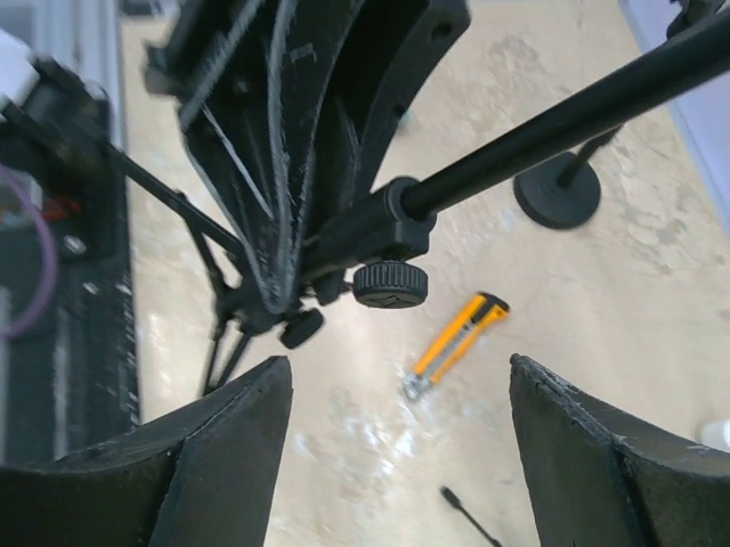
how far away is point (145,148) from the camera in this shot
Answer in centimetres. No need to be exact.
around 59 cm

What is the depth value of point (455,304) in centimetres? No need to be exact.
around 54 cm

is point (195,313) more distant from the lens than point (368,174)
yes

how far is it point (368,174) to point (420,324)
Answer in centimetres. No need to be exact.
around 36 cm

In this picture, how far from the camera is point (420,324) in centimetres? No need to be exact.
around 53 cm

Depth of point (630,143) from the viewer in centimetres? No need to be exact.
around 63 cm

